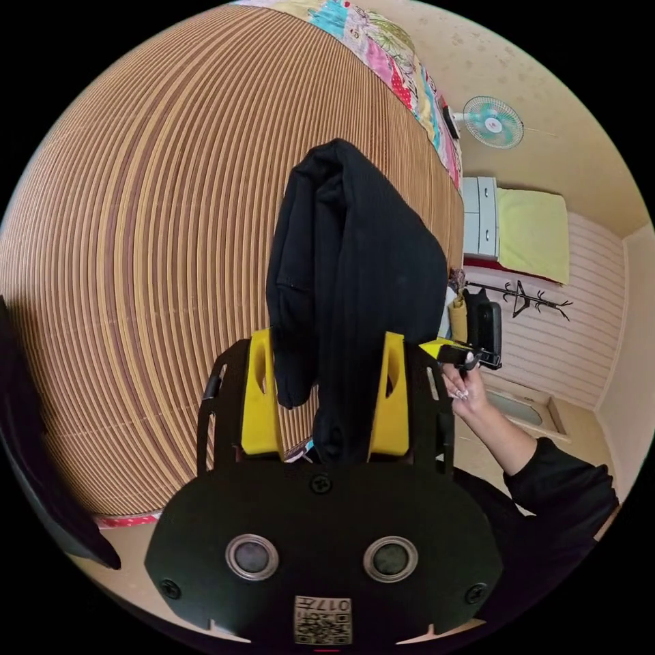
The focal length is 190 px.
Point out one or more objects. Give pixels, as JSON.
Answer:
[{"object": "coat rack", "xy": [522, 297]}, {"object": "black long pants", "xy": [361, 245]}, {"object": "grey cabinet", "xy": [477, 215]}, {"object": "fan", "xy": [492, 121]}, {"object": "colourful quilt", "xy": [402, 75]}]

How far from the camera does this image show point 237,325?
214mm
